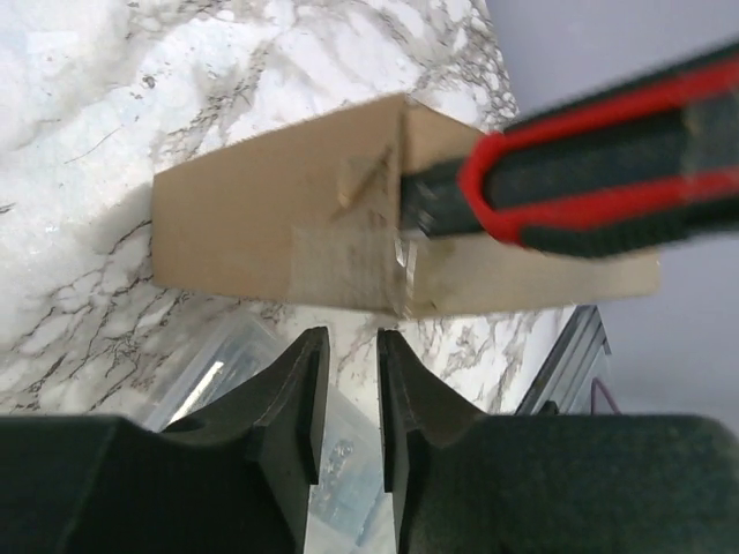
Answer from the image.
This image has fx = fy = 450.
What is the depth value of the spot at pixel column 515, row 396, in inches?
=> 20.4 inches
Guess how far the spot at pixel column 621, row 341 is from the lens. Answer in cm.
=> 70.3 centimetres
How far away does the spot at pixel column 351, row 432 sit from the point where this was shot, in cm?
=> 33.7 centimetres
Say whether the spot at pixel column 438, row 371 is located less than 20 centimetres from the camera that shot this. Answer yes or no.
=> No
